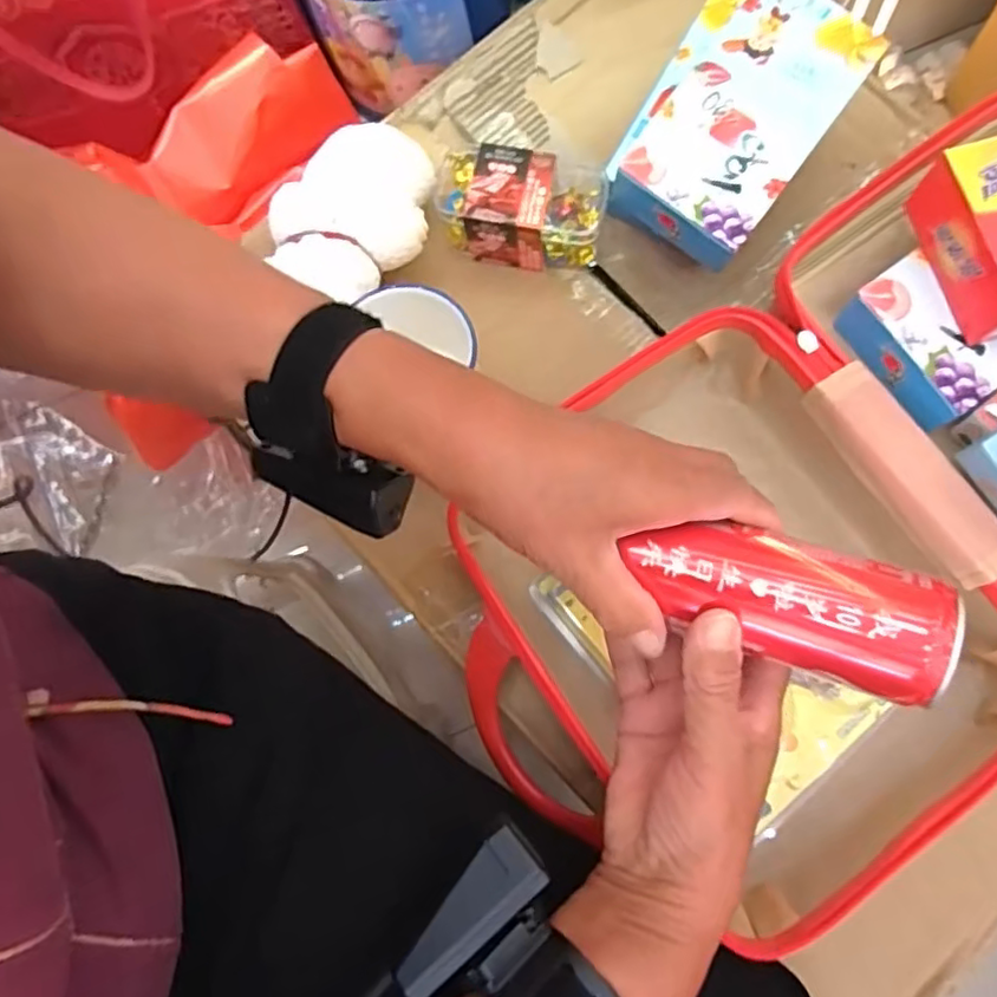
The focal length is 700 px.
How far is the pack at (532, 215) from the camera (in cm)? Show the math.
Endpoints: (435, 204), (605, 204)
Actual size ≈ 12.5 cm
Apparent size = 605 − 435 = 170 px
Distance from the camera = focal length × actual size / apparent size = 700 × 12.5 / 170 = 51.5 cm
